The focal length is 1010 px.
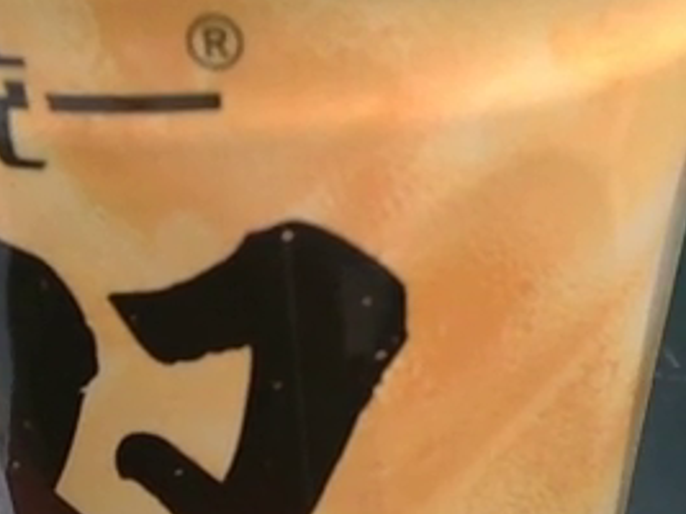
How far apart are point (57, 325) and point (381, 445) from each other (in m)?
0.02

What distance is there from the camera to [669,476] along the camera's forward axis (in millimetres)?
546

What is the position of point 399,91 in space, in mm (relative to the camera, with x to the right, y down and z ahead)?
(3, -9, 58)

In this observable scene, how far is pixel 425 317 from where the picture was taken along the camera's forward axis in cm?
6.4

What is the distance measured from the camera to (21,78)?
2.26 inches

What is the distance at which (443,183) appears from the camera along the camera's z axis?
0.200ft

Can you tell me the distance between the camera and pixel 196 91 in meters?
0.06

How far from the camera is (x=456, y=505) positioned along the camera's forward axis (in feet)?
0.23

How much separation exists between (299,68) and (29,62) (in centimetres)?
1.5

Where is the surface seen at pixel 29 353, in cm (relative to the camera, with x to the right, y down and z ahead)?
(-2.1, 0.6, 6.6)

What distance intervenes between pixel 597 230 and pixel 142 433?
1.30 inches

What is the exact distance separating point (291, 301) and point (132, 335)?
11mm

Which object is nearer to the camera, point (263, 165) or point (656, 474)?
point (263, 165)

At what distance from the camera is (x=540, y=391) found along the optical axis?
0.229 ft

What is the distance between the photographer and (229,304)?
6.2 centimetres

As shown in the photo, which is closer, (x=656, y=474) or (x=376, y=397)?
(x=376, y=397)

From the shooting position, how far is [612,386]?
0.07m

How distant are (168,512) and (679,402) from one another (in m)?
0.56

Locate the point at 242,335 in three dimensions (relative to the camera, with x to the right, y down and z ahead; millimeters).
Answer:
(-6, 5, 63)
